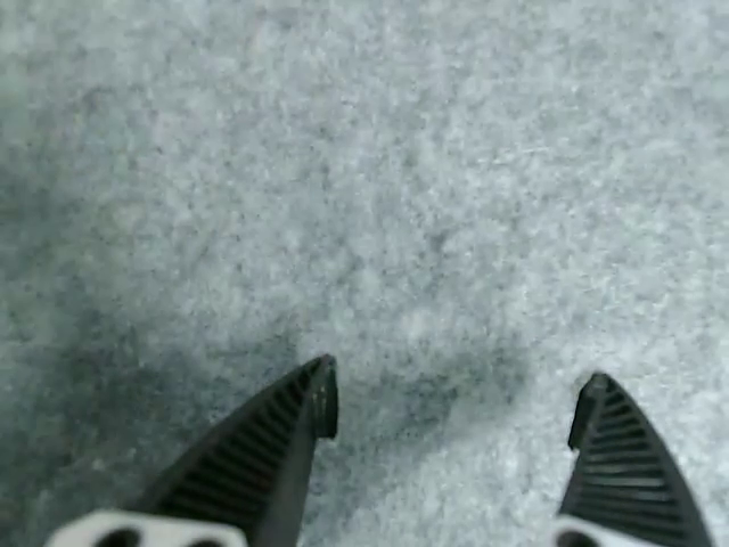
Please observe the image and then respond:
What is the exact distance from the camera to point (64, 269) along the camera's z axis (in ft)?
0.458

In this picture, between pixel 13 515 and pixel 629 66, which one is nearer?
pixel 13 515

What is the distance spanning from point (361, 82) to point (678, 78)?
0.306 ft

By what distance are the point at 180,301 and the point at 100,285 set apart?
0.86 inches

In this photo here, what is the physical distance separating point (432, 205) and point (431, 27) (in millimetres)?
54

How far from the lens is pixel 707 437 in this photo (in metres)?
0.138

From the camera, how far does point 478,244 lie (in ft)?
0.471

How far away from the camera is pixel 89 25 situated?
151 mm

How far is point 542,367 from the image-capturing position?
0.139 metres

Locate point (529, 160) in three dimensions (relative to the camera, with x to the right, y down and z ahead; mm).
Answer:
(44, -33, 147)

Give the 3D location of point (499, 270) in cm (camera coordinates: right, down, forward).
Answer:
(3.4, -0.1, 14.3)

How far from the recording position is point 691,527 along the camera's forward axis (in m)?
0.075

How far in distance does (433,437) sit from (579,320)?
5.1 centimetres

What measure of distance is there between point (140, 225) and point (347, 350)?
0.067 m

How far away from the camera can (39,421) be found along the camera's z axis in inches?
5.27

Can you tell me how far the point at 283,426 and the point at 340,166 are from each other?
0.076 meters

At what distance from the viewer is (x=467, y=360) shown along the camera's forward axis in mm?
139

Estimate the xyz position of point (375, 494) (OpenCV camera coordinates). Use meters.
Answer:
(0.000, 0.057, 0.134)

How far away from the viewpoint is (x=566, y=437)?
0.450 ft
